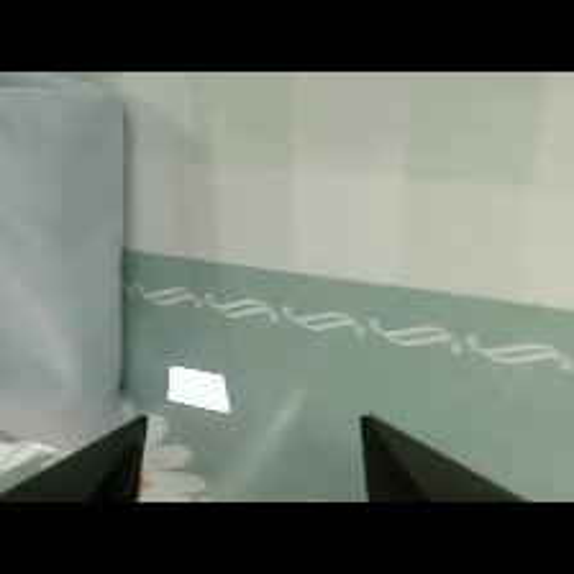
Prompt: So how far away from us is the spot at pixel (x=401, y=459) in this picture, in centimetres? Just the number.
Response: 16

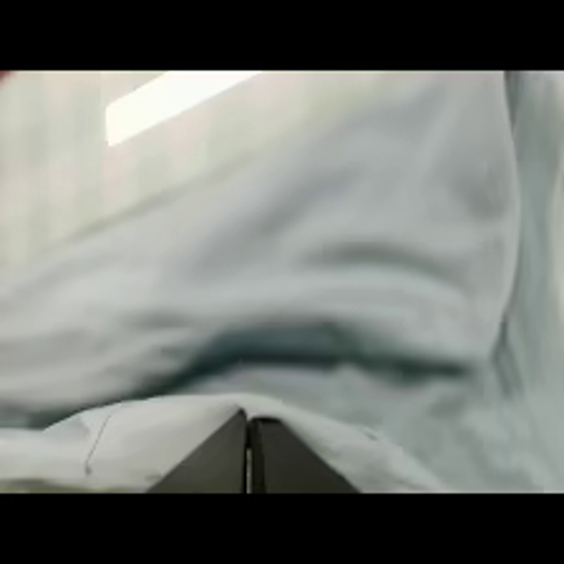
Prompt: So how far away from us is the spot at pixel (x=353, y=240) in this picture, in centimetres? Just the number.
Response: 33

